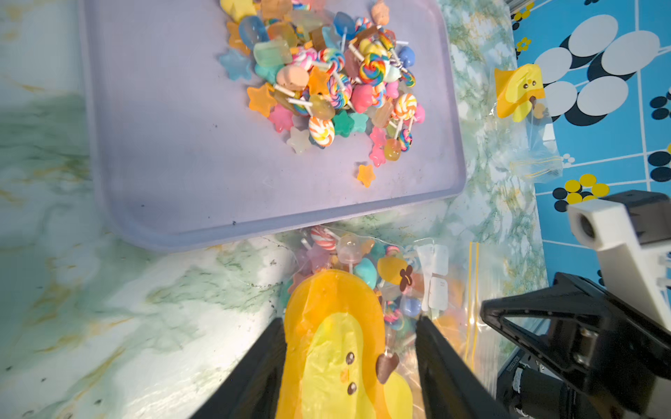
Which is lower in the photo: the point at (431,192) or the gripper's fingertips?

The gripper's fingertips

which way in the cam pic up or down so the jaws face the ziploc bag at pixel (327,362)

down

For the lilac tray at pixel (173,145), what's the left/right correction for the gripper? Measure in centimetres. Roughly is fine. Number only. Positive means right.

-11

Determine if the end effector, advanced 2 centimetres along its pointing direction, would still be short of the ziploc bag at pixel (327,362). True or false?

True

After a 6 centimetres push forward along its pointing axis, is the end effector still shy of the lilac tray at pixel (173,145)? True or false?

True

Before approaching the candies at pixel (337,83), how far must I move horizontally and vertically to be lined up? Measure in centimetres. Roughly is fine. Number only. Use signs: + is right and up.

[-1, 8]

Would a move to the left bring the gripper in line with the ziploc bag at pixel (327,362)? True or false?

True

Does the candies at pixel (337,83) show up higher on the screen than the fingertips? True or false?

True

